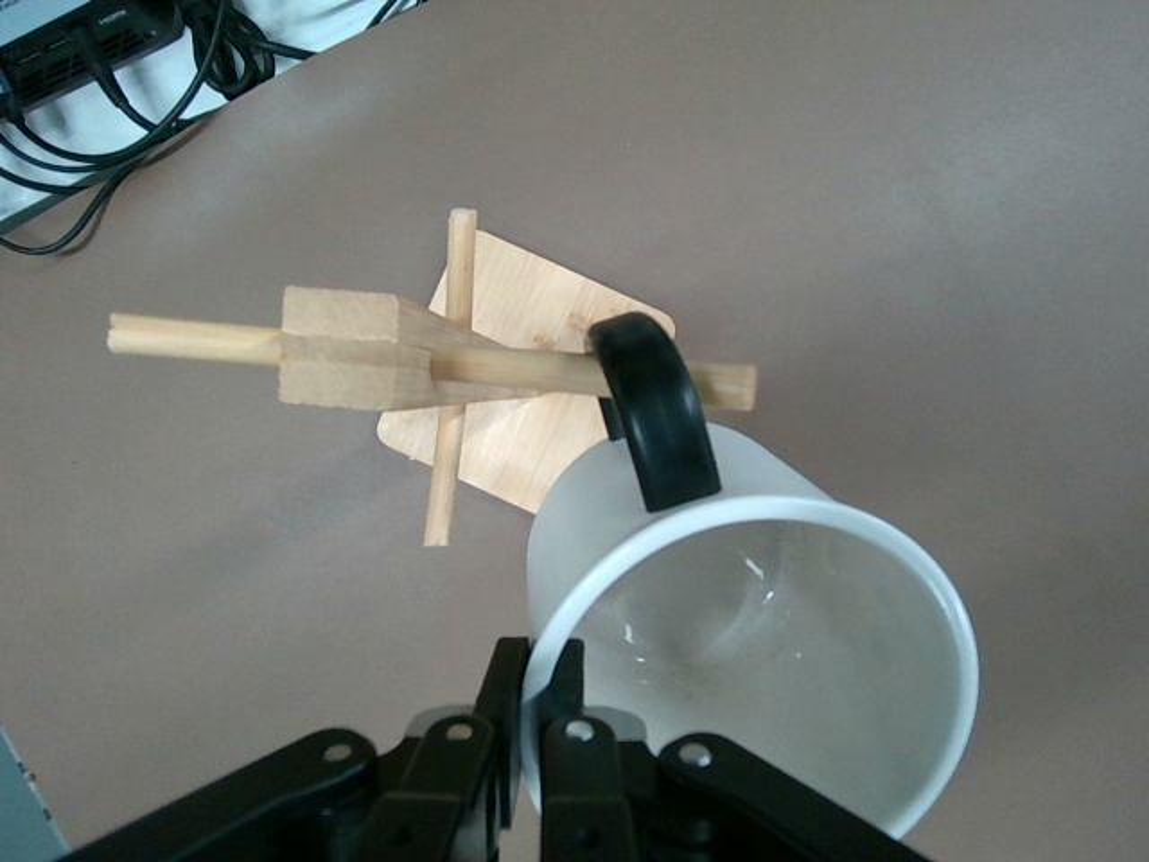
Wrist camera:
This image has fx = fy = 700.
The distance from the camera to the rack peg is 0.223 metres.
In terms of distance to the camera, between the black handle and the cup the larger belongs to the cup.
Along its longest axis, the black handle measures 0.043 metres.
The true width of the black handle is 0.016 metres.
